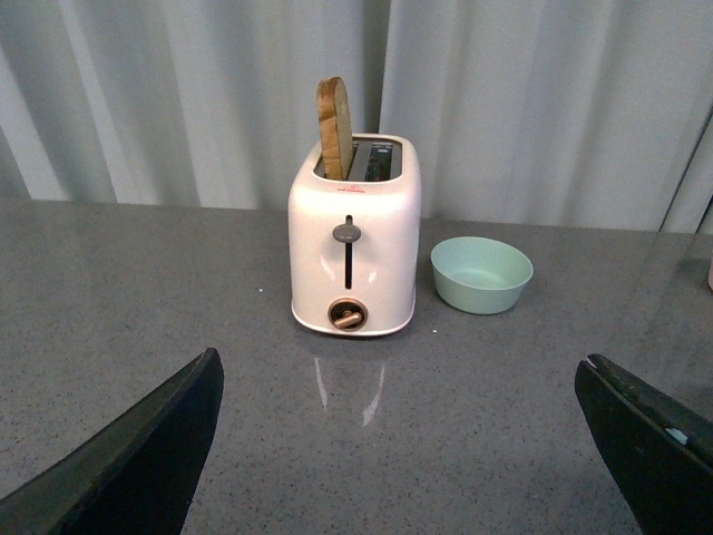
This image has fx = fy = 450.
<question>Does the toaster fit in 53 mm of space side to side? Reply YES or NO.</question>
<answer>NO.</answer>
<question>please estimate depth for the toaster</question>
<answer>The distance from the camera to the toaster is 387 mm.</answer>
